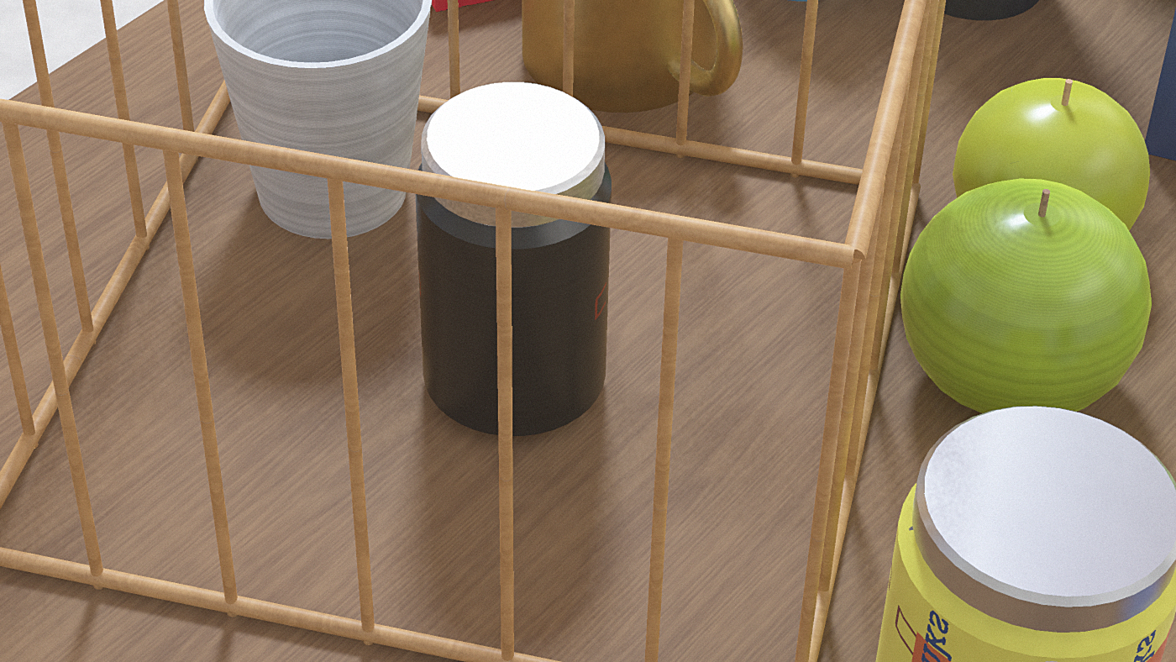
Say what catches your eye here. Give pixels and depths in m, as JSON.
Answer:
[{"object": "cup", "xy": [323, 96], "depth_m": 0.832}]

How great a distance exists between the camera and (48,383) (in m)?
0.835

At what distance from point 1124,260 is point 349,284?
0.923 feet

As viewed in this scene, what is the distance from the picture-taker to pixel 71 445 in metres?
0.721

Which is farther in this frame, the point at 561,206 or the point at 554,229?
the point at 554,229

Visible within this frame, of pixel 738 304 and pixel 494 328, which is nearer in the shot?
pixel 494 328

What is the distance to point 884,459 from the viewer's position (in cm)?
81.5

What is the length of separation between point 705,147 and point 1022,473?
28.5cm

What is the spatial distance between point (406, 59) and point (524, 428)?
13.9cm

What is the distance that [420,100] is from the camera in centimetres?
94.1

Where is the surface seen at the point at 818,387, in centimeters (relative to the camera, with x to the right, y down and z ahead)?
(8.1, 2.0, 84.0)

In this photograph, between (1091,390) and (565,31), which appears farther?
(565,31)

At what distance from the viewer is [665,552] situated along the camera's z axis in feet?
2.571

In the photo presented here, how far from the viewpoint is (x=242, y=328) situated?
33.71 inches

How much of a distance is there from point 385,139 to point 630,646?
21.8cm

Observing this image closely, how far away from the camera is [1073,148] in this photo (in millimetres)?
842

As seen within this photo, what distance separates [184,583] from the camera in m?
0.771

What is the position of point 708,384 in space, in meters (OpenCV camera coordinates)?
(0.043, 0.019, 0.840)
